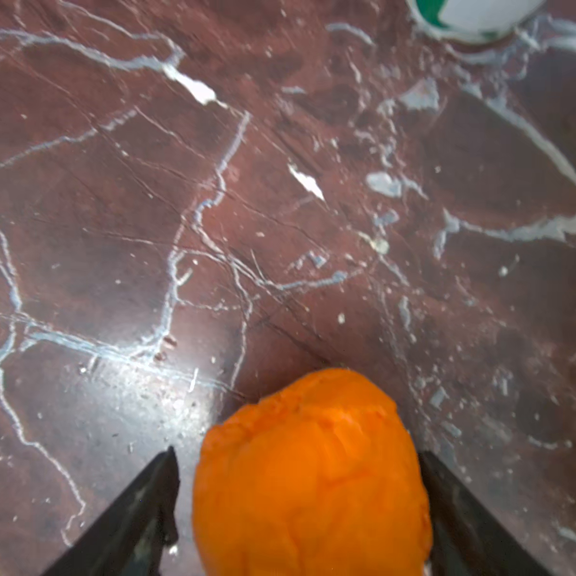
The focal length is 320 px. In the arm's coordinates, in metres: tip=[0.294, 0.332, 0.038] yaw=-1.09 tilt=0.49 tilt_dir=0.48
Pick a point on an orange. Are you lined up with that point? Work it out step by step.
Orange: pixel (308, 495)
Spot straight below the gripper: (295, 468)
Error right in the picture ≈ 0.002 m
Error up in the picture ≈ 0.011 m (measured parallel to the ground, though from here the point appears below the landing spot)
Picture right, in the arm's axes = (cos(yaw), sin(yaw)) = (cos(-1.09), sin(-1.09)) = (0.462, -0.887)
Picture up, in the arm's axes = (-sin(yaw), cos(yaw)) = (0.887, 0.462)
Move = error right × picture right + error up × picture up = 0.002 × (0.462, -0.887) + 0.011 × (0.887, 0.462) = (0.011, 0.003) m
Goal = tip + move = (0.294, 0.332) + (0.011, 0.003) = (0.305, 0.335) m
Distance to move = √(0.011² + 0.003²) = 0.011 m
Lined up (within 0.02 m)? 0.011 < 0.02, so yes
